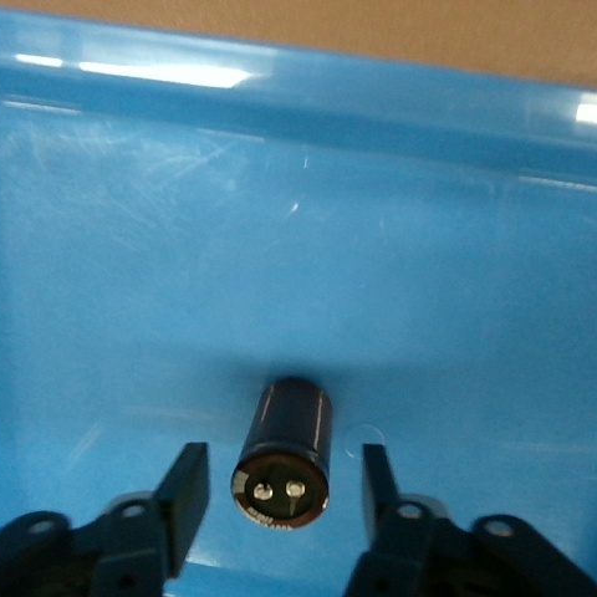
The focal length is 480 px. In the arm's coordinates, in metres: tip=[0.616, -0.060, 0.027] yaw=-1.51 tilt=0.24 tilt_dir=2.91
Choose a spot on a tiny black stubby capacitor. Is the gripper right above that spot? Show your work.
Tiny black stubby capacitor: at (282, 453)
Going straight down, the gripper lands at: (283, 486)
Offset right in the image: about 0.004 m
Offset up in the image: about 0.027 m
Image right, in the arm's axes = (cos(yaw), sin(yaw)) = (cos(-1.51), sin(-1.51)) = (0.061, -0.998)
Image up, in the arm's axes = (-sin(yaw), cos(yaw)) = (0.998, 0.061)
Move = offset right * image right + offset up * image up = 0.004 * (0.061, -0.998) + 0.027 * (0.998, 0.061) = (0.027, -0.002) m
Goal = tip + move = (0.616, -0.060) + (0.027, -0.002) = (0.643, -0.062) m
Length of the move = sqrt(0.027^2 + (-0.002)^2) = 0.027 m
Lined up (within 0.02 m)? 0.027 >= 0.02, so no
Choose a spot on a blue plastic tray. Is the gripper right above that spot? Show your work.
Blue plastic tray: at (434, 162)
Going straight down, the gripper lands at: (283, 486)
Offset right in the image: about 0.050 m
Offset up in the image: about 0.105 m
Image right, in the arm's axes = (cos(yaw), sin(yaw)) = (cos(-1.51), sin(-1.51)) = (0.061, -0.998)
Image up, in the arm's axes = (-sin(yaw), cos(yaw)) = (0.998, 0.061)
Move = offset right * image right + offset up * image up = 0.050 * (0.061, -0.998) + 0.105 * (0.998, 0.061) = (0.108, -0.043) m
Goal = tip + move = (0.616, -0.060) + (0.108, -0.043) = (0.724, -0.103) m
Length of the move = sqrt(0.108^2 + (-0.043)^2) = 0.116 m
Lined up (within 0.02 m)? 0.116 >= 0.02, so no
